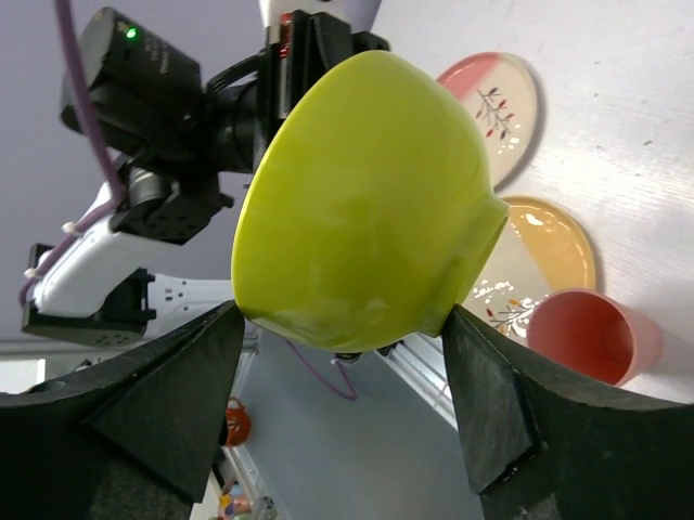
- the depth at the point at (201,237), in cm?
= 83.2
- Kindly provide the distance between the point at (88,263) and the point at (548,106). Answer in cm.
= 52.8
- Can you tell how far the point at (88,263) is from the camera, in cm?
= 36.6
- how far away is the point at (463,163) from the camera in this shot
Answer in cm.
= 12.8
- how far the point at (175,268) from the point at (463,163)
Answer in cm.
= 80.0
- How far away does the point at (548,106) sit from the point where this was shot, in cm?
= 51.9
- Not the pixel distance, the real one: how far is the point at (201,237) from the point at (577,334), in cm?
= 67.9
